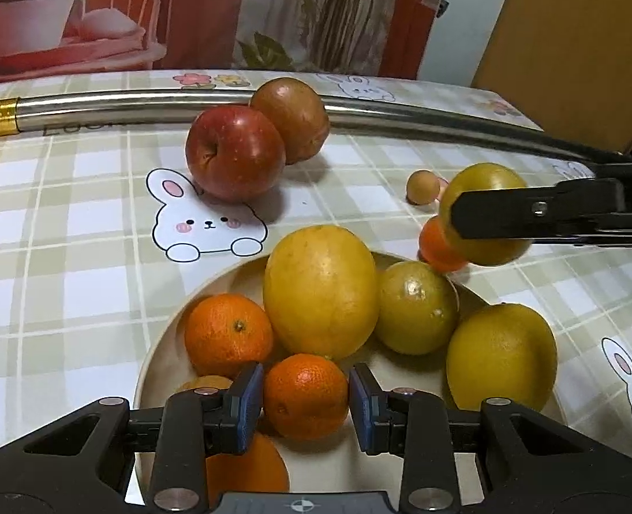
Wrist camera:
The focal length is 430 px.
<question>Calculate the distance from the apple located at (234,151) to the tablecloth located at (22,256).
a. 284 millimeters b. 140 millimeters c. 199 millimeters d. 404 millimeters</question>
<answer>b</answer>
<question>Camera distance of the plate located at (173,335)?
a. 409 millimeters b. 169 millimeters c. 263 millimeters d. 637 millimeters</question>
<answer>b</answer>
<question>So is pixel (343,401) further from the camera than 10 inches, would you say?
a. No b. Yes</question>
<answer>a</answer>
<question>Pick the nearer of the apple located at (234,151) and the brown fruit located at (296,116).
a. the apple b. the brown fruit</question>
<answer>a</answer>
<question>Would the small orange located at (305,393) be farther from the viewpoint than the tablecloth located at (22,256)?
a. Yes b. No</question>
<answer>b</answer>
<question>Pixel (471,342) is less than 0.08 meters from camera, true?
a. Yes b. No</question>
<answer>b</answer>
